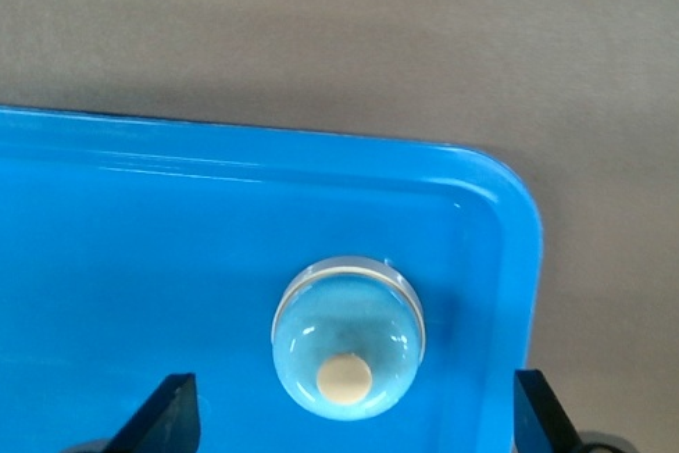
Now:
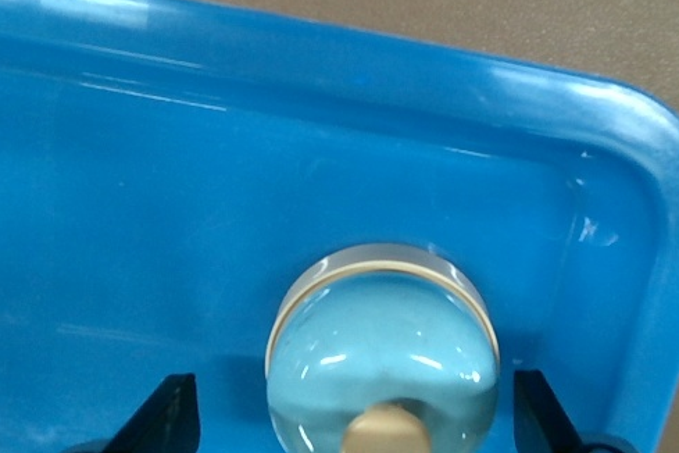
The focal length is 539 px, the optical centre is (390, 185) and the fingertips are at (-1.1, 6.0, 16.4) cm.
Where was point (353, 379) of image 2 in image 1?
[323, 340]
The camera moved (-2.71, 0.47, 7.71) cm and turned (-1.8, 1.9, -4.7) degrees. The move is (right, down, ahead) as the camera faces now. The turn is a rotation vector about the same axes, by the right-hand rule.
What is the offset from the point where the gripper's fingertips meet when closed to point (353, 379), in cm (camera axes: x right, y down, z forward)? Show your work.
Match in image 1: (323, 340)
Lens distortion: small
With the camera's turn undone = (323, 340) rotated by (1.8, -1.9, 4.7) degrees = (294, 316)
Disparity in y = 316 - 379 = -63 px
Pixels from centre = 316 - 185 = 131 px
Depth = (focal length * move down - pixels from centre * move ahead) / disparity = (539 * 0.47 - 131 * 7.71) / (-63) = (253.33 - 1010.01) / (-63) = -756.68 / (-63) = 12.0 cm
Right of the camera = (x - centre x) * depth / focal length = (353 - 390) * 12.0 / 539 = -0.8 cm
Down from the camera = (y - centre y) * depth / focal length = (379 - 185) * 12.0 / 539 = 4.3 cm
Offset = (right, down, depth) - fingertips = (-0.8, 4.3, 12.0) - (-1.1, 6.0, 16.4) = (0.3, -1.7, -4.4) cm
If I closed now, would that point be between the fingertips? no
